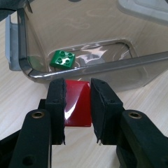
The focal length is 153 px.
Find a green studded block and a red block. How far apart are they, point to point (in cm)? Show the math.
Green studded block: pixel (63, 59), depth: about 31.0 cm
Red block: pixel (77, 103), depth: about 10.8 cm
Offset in the image plane: about 6.5 cm
Depth offset = 31.0 - 10.8 = 20.2 cm
Total distance = sqrt(offset in the image plane^2 + depth offset^2) = sqrt(6.5^2 + 20.2^2) = 21.2 cm
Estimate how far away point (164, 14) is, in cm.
25.4
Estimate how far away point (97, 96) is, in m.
0.088
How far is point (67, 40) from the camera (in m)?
0.334
